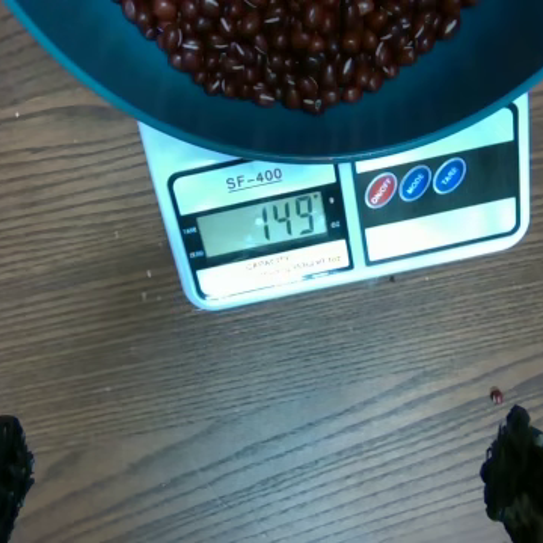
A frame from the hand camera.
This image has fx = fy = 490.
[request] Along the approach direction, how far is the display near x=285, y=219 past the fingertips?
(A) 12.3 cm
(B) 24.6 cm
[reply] (A) 12.3 cm
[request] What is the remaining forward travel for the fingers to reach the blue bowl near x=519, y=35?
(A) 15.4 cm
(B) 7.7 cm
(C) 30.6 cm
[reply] (B) 7.7 cm
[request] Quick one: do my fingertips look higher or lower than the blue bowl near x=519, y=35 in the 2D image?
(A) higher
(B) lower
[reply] (B) lower
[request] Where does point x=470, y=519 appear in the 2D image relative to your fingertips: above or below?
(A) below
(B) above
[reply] (A) below
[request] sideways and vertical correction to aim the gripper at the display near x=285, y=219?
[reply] Right: 0.7 cm and up: 0.2 cm.
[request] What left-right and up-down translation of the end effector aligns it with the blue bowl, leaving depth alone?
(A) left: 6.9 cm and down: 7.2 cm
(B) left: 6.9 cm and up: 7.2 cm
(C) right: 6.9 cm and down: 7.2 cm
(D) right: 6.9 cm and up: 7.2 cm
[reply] (D) right: 6.9 cm and up: 7.2 cm
